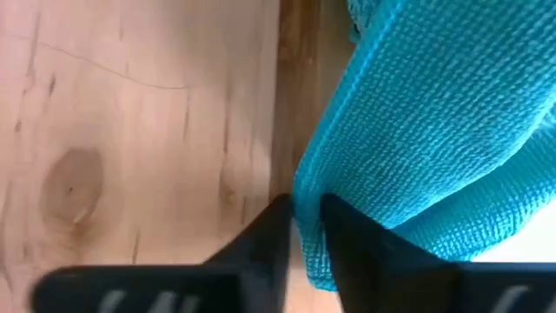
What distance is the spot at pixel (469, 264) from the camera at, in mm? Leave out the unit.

36

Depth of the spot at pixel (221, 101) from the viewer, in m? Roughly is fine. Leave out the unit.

0.10

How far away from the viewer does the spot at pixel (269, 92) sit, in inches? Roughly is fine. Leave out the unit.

4

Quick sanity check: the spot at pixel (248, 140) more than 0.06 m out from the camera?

Yes

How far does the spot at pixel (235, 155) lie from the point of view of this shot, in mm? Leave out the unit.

101

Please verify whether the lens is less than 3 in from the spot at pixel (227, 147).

No

